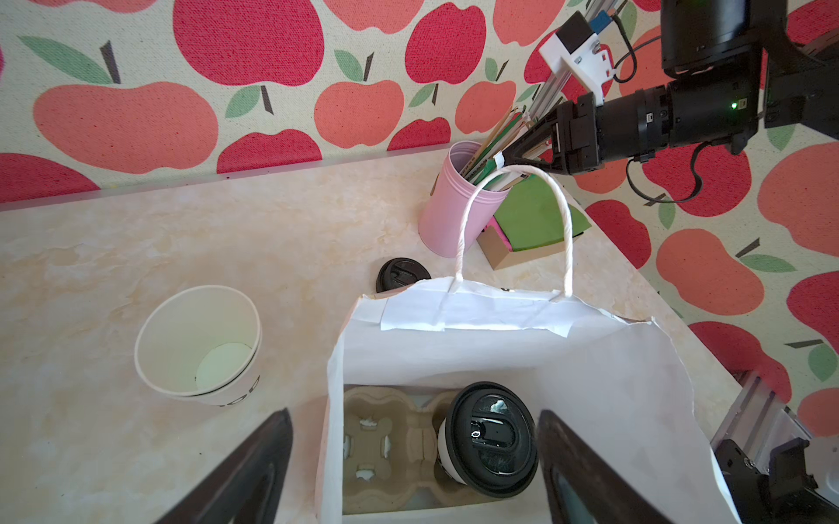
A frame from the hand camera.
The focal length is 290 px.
> How much do the fingers need to go left or right to get in line with the loose black lid in centimeters? A rough figure will do. Reply in plain English.
The horizontal offset in the image from the tool tip to the loose black lid is 2cm to the left.
> How far would the fingers have to move in a straight line to touch the tan pulp carrier in centimeters? A rough figure will do. Reply in plain English.
Measured at the fingertips, my distance to the tan pulp carrier is 27cm.
> Along the line the hand is pointing, how far ahead of the fingertips does the loose black lid lie in centimeters? A rough figure will do. Reply in plain English.
The approach-axis offset between the TCP and the loose black lid is 33cm.
